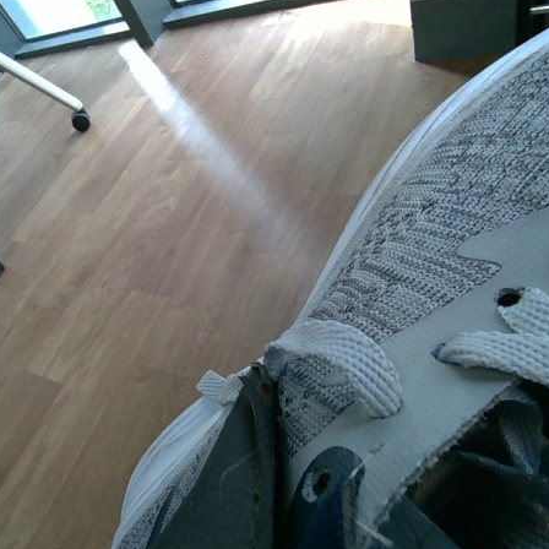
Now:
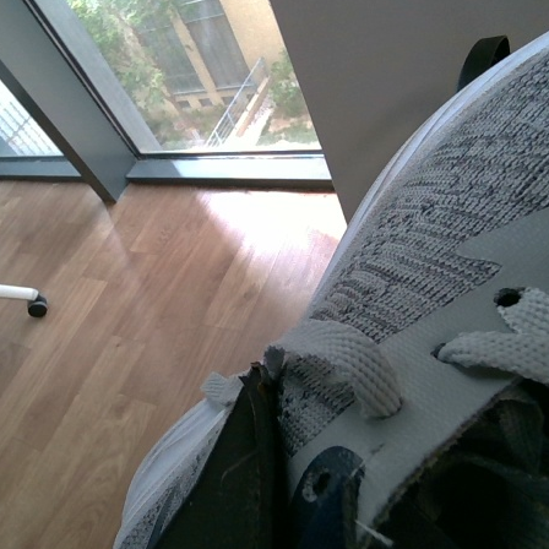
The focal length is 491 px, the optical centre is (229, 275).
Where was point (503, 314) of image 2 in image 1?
on the gripper
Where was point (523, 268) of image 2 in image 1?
on the gripper
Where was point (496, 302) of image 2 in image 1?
on the gripper
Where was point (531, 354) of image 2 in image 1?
on the gripper
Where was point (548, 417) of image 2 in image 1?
on the gripper
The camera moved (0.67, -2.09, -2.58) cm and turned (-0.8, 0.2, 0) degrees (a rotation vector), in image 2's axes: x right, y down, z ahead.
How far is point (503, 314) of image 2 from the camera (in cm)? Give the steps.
Same point in image 1: it moves with the camera, so can't triangulate
Depth by eye ≈ 7.4 cm
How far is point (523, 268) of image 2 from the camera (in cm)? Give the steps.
Same point in image 1: it moves with the camera, so can't triangulate
Depth by eye ≈ 7.9 cm
